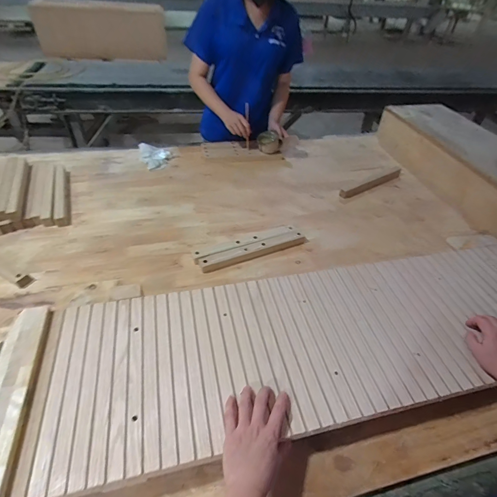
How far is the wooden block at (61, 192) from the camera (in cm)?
101.3
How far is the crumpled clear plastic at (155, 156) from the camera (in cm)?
120.6
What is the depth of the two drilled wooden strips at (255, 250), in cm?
87.9
